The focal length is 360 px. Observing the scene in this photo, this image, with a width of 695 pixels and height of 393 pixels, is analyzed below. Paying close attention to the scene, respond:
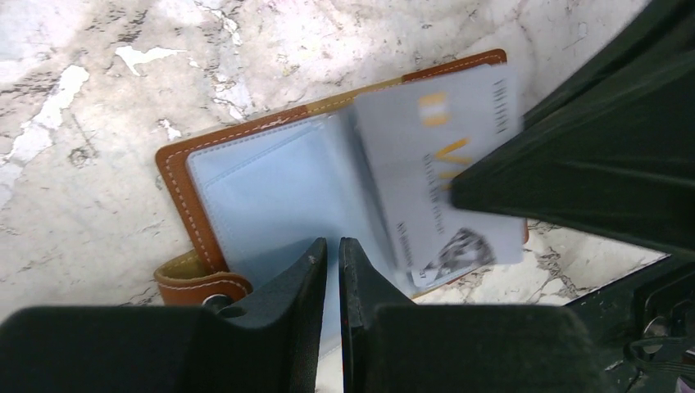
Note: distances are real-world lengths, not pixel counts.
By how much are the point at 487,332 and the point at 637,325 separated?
12.21 inches

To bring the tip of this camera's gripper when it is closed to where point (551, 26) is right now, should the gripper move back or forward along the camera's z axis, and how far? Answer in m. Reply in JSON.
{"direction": "forward", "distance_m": 0.031}

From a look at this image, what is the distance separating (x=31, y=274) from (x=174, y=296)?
0.167ft

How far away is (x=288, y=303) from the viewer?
8.0 cm

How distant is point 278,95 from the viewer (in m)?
0.14

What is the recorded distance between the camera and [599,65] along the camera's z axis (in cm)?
10.9

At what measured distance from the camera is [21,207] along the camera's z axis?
0.12 meters

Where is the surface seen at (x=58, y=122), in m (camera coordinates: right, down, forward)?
(-0.096, -0.026, 0.115)

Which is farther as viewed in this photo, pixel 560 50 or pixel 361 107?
pixel 560 50

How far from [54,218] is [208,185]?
0.170ft

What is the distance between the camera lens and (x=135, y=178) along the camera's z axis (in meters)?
0.13

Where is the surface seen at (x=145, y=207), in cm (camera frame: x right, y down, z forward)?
(-7.5, 0.2, 12.9)

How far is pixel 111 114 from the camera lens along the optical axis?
0.393 feet

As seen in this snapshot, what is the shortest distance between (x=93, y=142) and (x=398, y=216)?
0.11 m

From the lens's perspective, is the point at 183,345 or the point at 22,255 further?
the point at 22,255

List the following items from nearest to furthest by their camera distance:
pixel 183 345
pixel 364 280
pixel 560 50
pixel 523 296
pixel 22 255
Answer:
pixel 183 345 → pixel 364 280 → pixel 22 255 → pixel 560 50 → pixel 523 296

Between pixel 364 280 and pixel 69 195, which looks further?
pixel 69 195

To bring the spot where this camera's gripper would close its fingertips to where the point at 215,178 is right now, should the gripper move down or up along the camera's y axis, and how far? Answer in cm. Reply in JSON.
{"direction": "up", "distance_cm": 2.6}

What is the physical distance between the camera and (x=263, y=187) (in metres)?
0.13

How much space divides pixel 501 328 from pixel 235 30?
134 mm

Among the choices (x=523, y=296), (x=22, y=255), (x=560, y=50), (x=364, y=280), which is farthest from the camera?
(x=523, y=296)

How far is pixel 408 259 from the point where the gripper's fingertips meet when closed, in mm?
33

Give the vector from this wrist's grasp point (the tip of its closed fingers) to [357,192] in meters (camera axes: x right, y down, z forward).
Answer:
(0.010, -0.022, 0.000)

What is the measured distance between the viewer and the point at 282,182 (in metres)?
0.14

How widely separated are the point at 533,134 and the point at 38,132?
0.16 metres

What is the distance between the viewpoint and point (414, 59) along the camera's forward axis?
15.6cm

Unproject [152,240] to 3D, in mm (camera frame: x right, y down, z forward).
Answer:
(-74, 15, 132)
